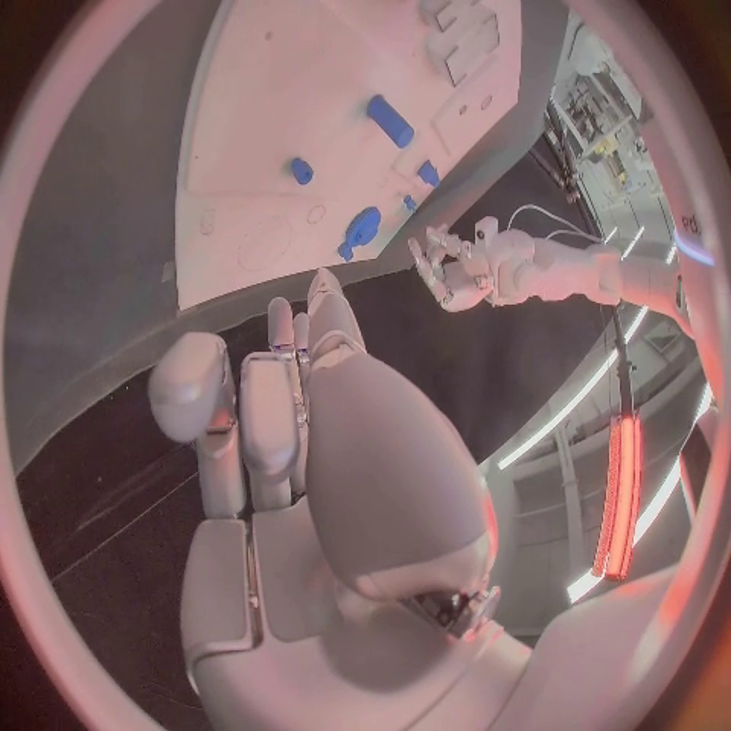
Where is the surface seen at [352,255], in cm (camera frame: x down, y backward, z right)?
(-13.9, -30.9, -1.0)

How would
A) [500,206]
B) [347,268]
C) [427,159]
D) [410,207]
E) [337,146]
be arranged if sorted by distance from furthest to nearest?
[500,206], [347,268], [410,207], [427,159], [337,146]

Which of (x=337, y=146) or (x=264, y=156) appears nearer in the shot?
(x=264, y=156)

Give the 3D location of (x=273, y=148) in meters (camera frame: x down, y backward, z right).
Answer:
(-0.120, -0.105, -0.059)

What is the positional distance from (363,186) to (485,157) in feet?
1.129

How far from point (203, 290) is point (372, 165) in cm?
20.9

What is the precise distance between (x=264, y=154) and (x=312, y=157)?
0.146 feet

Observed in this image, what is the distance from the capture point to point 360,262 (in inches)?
16.57

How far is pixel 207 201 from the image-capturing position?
0.104 meters

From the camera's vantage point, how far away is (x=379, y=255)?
1.508ft

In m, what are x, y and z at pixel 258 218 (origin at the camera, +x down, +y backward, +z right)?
(-0.105, -0.154, -0.091)

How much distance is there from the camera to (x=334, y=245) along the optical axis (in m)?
0.292

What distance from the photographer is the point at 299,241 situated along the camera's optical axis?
0.225 m

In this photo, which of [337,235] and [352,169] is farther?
[337,235]

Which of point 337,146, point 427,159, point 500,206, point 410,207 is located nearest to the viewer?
point 337,146

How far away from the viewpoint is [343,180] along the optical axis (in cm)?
18.3

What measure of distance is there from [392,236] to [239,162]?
36.4cm

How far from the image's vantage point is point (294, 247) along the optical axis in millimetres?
230

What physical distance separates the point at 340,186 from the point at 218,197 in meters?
0.128

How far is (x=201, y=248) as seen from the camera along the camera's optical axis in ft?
0.432

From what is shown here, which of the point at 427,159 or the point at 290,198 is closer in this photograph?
the point at 290,198

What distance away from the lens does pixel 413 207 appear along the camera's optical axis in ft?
0.932

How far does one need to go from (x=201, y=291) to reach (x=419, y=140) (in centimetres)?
28.0
